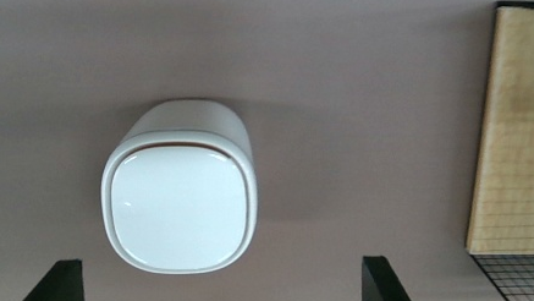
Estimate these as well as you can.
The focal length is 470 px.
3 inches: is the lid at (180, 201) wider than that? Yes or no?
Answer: Yes.
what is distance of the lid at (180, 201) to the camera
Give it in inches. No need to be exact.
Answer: 16
